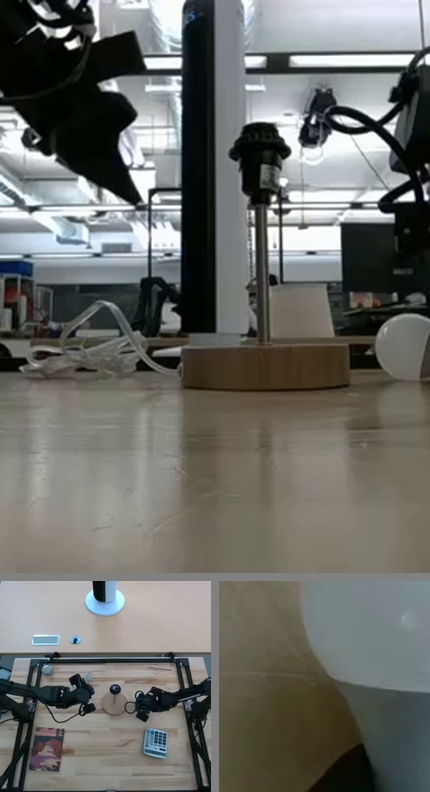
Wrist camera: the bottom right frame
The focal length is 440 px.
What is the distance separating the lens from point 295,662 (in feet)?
0.342

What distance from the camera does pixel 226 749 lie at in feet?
0.333

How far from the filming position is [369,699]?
0.073m

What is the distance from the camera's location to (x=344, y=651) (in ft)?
0.237

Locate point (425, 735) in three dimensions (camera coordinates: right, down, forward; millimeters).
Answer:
(17, 8, 73)

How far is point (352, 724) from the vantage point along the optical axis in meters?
0.105

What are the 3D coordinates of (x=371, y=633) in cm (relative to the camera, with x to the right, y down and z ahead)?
(0.7, -0.8, 6.9)

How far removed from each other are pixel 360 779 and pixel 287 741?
2.3 cm

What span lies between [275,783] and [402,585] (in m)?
0.056

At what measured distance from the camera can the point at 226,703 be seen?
0.102 meters

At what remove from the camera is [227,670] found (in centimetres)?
10.2

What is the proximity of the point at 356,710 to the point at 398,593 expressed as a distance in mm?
23

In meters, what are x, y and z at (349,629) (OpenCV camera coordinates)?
(0.004, -0.009, 0.071)

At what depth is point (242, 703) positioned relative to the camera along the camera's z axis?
4.03 inches

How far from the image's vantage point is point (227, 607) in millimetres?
103

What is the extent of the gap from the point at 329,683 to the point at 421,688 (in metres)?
0.039

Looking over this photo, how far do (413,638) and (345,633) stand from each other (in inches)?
0.44
